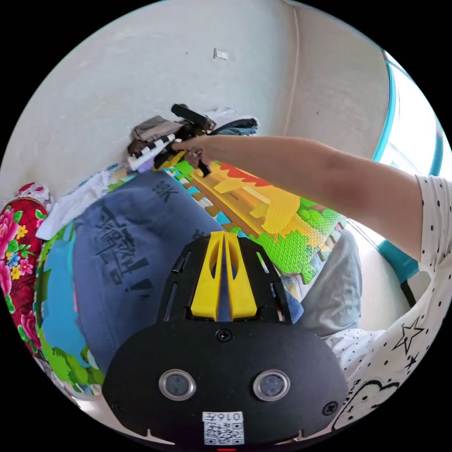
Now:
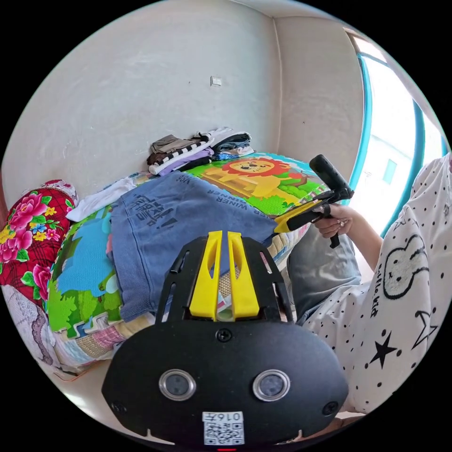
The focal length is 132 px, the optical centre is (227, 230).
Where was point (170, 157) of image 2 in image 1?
[152, 146]
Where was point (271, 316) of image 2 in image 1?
on the gripper
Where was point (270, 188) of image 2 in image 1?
[286, 215]
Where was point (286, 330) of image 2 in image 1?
on the gripper
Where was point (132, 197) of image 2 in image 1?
[98, 213]
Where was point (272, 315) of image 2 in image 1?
on the gripper
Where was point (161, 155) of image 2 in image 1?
[140, 144]
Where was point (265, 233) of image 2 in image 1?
hidden
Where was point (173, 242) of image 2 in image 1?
hidden
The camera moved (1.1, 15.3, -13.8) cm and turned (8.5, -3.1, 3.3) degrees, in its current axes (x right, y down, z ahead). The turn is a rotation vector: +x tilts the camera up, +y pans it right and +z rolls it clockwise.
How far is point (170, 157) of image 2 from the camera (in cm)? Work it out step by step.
Same point in image 1: (152, 146)
Lens distortion: too large to triangulate
Estimated depth ~ 66.6 cm
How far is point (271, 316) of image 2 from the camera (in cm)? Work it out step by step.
Same point in image 1: it moves with the camera, so can't triangulate
Estimated depth ~ 5.7 cm
